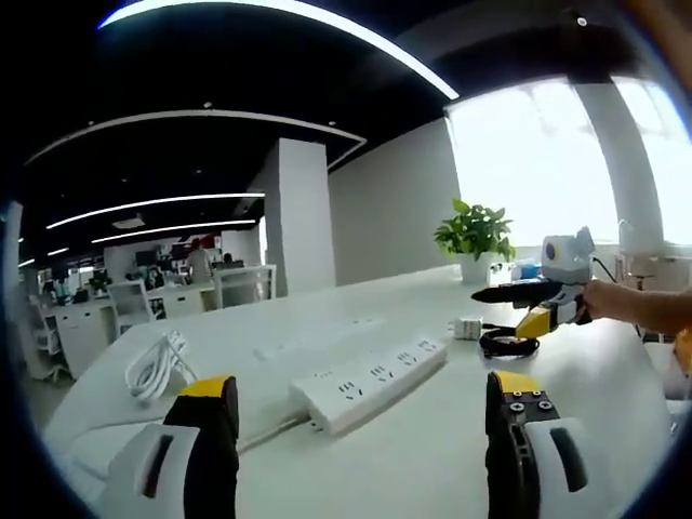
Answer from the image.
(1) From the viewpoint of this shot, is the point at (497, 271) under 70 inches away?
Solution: yes
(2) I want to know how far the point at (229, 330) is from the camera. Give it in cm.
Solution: I'd say 51.8 centimeters.
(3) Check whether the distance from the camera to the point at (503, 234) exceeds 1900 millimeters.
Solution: no
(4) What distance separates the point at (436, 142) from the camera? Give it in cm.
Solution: 225.2 centimeters, roughly.
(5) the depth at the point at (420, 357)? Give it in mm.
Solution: I'd estimate 263 millimeters.
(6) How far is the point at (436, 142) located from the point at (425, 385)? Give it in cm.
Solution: Just about 273.0 centimeters.
